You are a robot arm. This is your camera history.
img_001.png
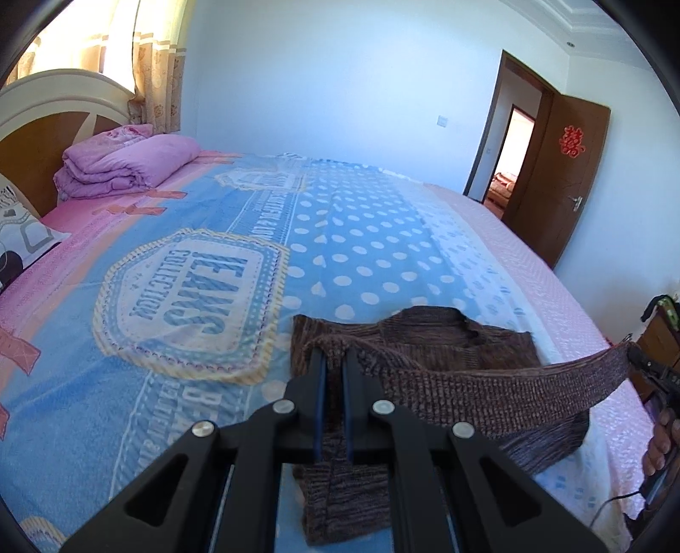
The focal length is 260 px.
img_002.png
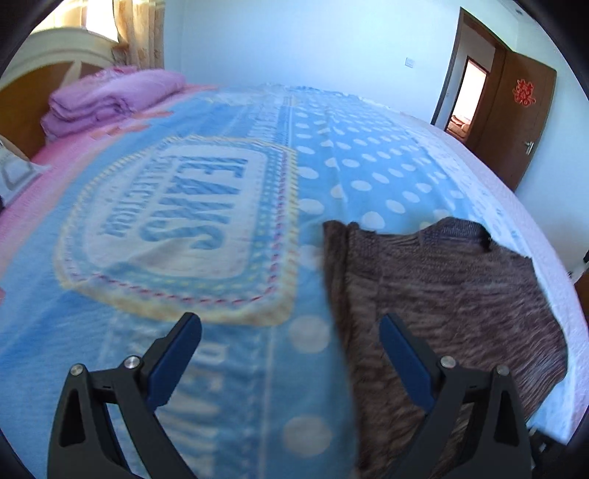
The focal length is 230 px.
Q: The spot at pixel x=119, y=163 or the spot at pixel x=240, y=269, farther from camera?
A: In this photo, of the spot at pixel x=119, y=163 and the spot at pixel x=240, y=269, the more distant one is the spot at pixel x=119, y=163.
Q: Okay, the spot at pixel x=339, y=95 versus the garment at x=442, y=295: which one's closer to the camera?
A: Checking the spot at pixel x=339, y=95 against the garment at x=442, y=295, the one with less depth is the garment at x=442, y=295.
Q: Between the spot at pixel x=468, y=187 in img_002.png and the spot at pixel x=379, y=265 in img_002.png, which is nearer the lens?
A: Looking at the spot at pixel x=379, y=265 in img_002.png and the spot at pixel x=468, y=187 in img_002.png, what sits nearer the lens is the spot at pixel x=379, y=265 in img_002.png.
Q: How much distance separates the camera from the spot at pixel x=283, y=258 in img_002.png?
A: Seen from the camera, the spot at pixel x=283, y=258 in img_002.png lies at a depth of 19.6 cm.
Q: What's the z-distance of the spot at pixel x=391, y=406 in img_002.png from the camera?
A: As far as I can tell, the spot at pixel x=391, y=406 in img_002.png is 11.1 cm from the camera.
